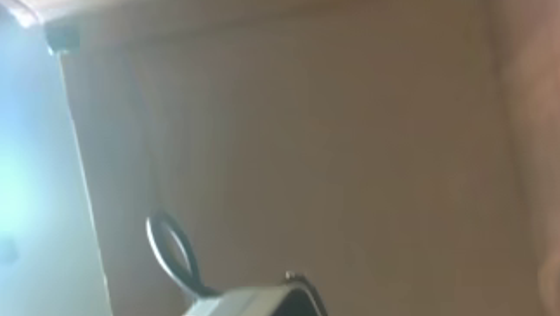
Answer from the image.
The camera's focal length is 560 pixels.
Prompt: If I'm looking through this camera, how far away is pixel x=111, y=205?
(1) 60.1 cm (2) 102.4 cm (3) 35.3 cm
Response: (2)

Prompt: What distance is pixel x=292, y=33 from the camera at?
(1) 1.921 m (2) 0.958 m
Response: (2)

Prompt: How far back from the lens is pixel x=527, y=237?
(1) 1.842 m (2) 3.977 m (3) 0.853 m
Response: (3)

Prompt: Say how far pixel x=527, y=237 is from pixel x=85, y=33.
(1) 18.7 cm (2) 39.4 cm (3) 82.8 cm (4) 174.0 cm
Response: (3)

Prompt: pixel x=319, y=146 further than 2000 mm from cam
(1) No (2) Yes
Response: (1)

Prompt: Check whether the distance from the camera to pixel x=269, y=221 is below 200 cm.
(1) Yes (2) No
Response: (1)

